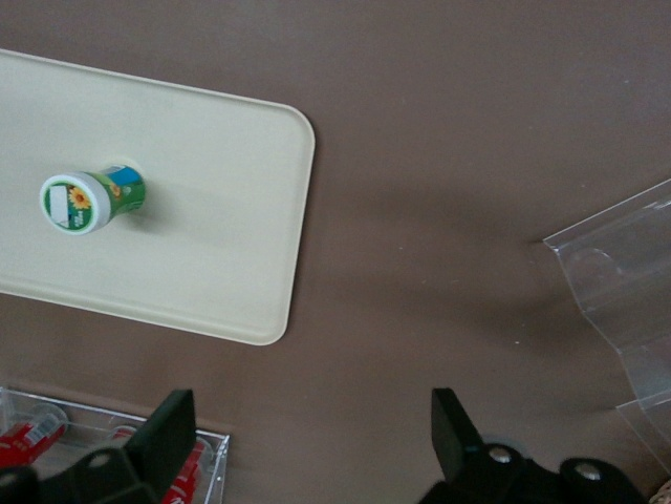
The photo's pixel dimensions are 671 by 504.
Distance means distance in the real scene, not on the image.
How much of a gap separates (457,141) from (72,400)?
581 millimetres

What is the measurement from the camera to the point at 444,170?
15.75 inches

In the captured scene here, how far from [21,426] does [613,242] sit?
2.369 ft

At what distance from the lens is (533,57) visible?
36.0 cm

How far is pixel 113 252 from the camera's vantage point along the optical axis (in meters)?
0.455

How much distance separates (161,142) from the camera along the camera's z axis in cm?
40.9

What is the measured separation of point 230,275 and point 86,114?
0.715 ft

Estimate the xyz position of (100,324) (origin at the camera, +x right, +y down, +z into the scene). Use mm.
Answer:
(-295, 89, 492)

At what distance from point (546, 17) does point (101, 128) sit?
436mm

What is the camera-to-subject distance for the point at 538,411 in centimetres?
48.8

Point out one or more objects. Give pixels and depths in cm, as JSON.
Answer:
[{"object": "tray", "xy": [230, 264], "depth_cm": 45.0}]

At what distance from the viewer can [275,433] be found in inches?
20.86

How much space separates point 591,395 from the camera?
474 mm

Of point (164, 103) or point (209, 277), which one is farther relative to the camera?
point (209, 277)

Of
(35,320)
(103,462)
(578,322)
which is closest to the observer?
(103,462)

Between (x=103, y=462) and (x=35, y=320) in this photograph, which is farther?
(x=35, y=320)

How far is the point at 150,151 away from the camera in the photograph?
414 millimetres

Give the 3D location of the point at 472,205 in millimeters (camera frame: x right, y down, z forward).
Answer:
(134, -48, 409)
